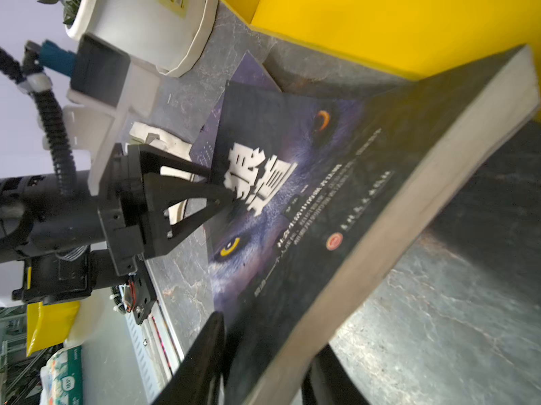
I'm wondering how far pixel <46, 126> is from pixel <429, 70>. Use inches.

Straight line: 9.2 inches.

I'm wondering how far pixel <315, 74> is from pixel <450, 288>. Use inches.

Straight line: 7.3 inches.

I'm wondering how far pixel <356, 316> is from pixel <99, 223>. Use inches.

Straight line: 8.0 inches.

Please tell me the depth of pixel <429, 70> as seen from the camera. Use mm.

It's 149 millimetres away.

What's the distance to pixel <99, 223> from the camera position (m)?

0.165 metres, roughly.

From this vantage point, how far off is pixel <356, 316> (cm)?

Maybe 17.7 centimetres.

